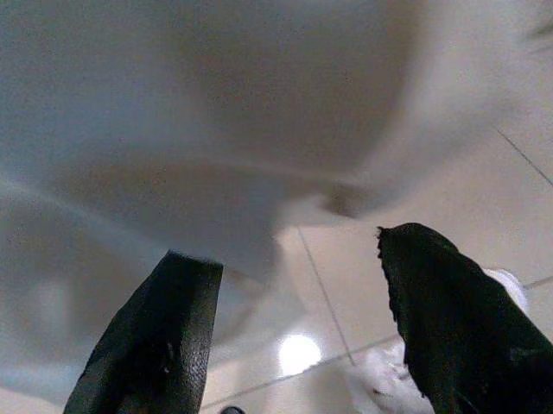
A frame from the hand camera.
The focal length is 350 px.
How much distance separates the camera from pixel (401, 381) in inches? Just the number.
23.4
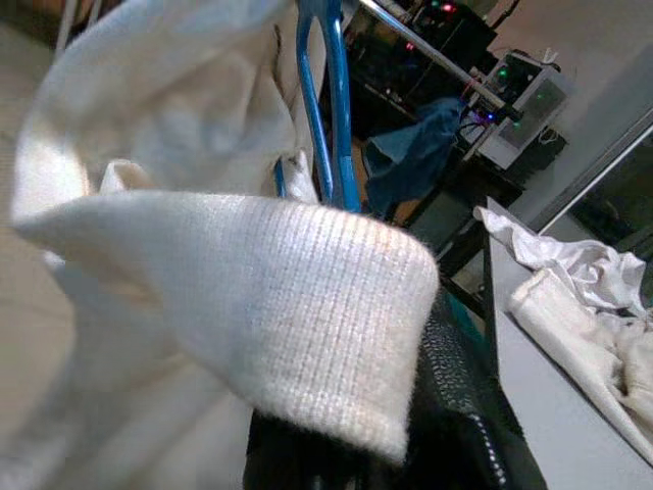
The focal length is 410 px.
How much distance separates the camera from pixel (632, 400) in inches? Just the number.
16.4
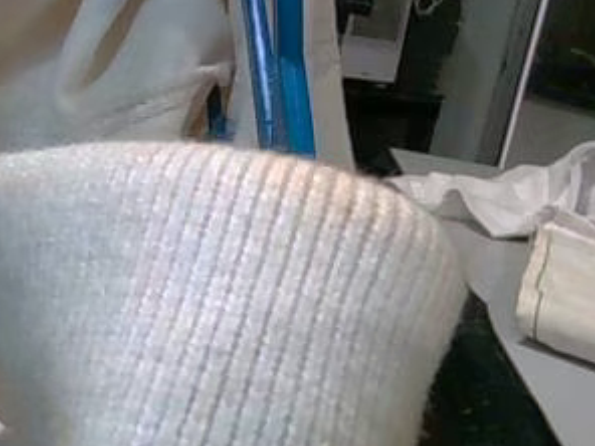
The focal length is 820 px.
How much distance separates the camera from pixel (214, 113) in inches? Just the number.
6.5
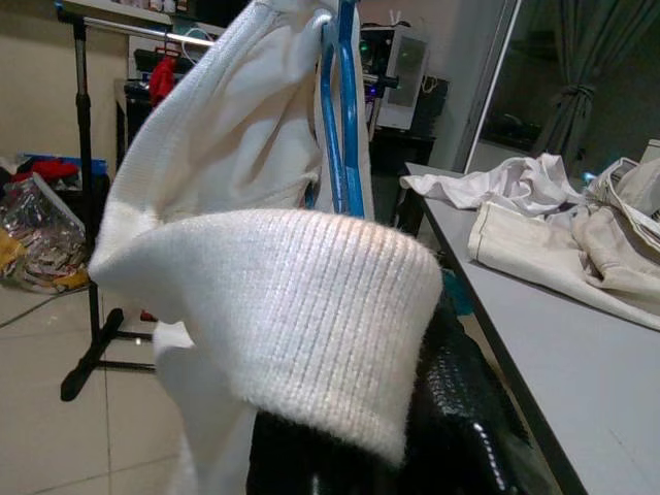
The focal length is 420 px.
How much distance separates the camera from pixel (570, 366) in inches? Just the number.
12.6
